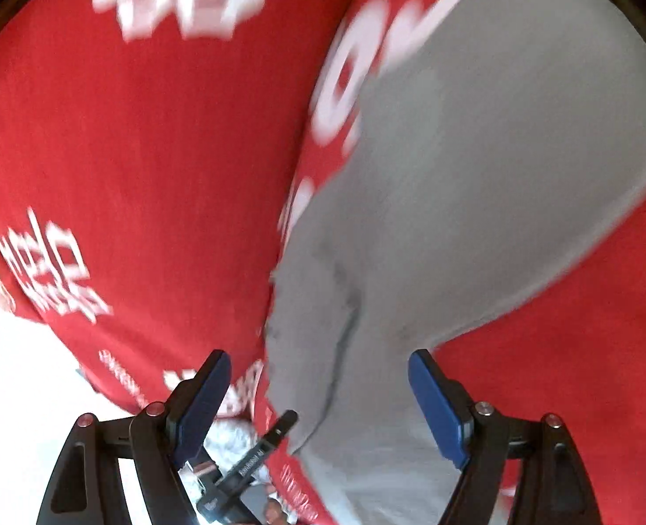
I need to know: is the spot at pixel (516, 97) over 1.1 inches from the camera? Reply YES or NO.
YES

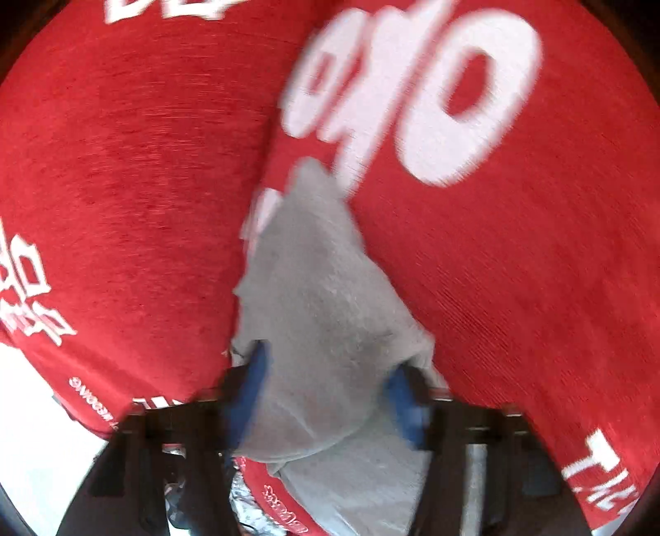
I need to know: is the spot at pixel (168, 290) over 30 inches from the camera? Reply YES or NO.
NO

